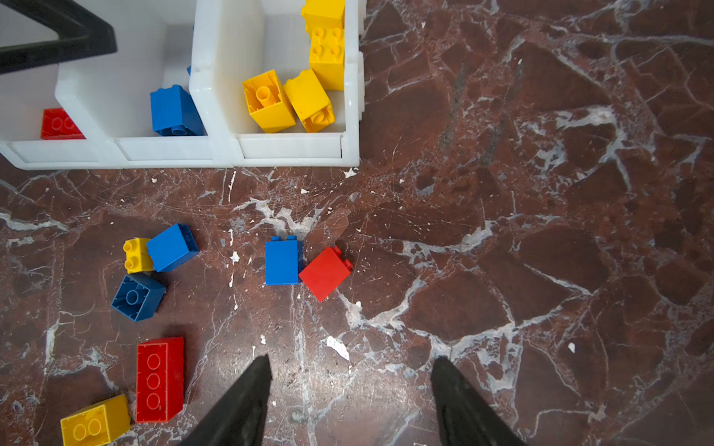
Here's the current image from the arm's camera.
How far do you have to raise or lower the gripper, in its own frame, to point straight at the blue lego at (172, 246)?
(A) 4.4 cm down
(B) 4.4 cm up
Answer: A
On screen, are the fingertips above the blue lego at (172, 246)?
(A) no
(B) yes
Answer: A
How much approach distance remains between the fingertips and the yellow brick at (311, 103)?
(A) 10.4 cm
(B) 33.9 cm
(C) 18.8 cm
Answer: C
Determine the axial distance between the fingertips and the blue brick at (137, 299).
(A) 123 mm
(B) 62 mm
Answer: A
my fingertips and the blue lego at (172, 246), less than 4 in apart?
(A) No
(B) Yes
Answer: A
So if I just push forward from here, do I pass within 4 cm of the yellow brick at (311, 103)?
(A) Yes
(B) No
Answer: B
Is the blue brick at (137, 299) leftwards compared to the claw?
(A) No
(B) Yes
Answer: B
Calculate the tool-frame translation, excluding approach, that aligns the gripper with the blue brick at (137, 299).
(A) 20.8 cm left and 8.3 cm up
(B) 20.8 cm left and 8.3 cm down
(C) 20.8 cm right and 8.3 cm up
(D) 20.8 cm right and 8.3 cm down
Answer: B
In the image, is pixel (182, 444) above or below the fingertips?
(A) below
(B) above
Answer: A
